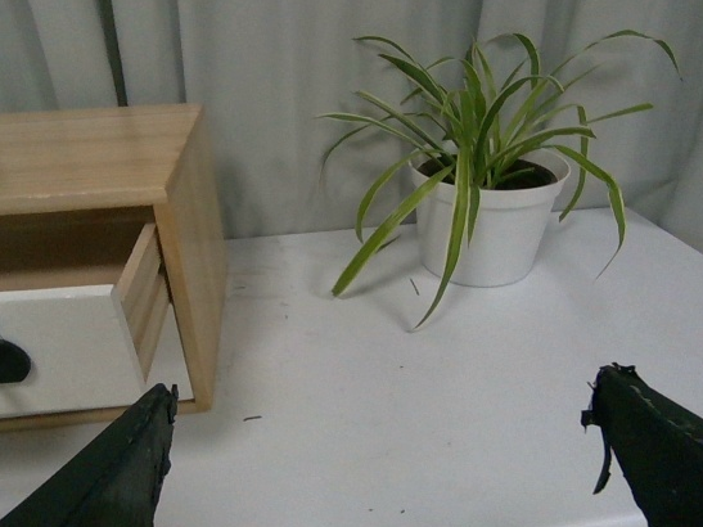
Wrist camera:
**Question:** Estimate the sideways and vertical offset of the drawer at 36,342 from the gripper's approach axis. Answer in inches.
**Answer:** 6.2 inches left / 3.8 inches down

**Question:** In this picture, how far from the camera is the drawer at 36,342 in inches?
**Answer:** 10.5 inches

